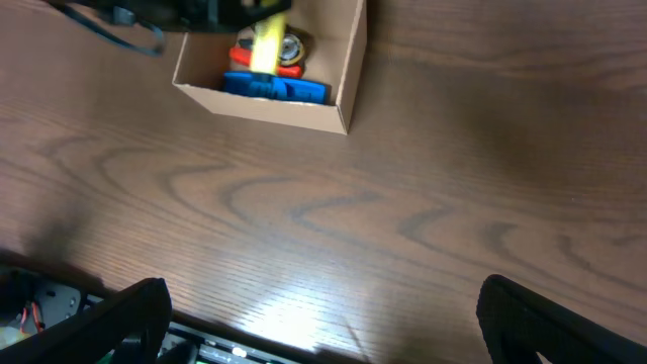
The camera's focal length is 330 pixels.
Looking at the image, how far left or right of the fingertips is the blue case at x=246, y=84? A rough figure will do. -> 101 mm left.
What's the left-right and up-down distance between where the gripper is pointing and the box at x=331, y=19? A rough figure will do. -> 11 mm right / 86 mm up.
how far forward along the gripper's axis is the box at x=331, y=19 relative to the finger tips
A rough figure will do. -> 427 mm.
Robot, how far forward along the gripper's axis is the blue case at x=246, y=84 from your fingertips? A rough figure will do. -> 373 mm.
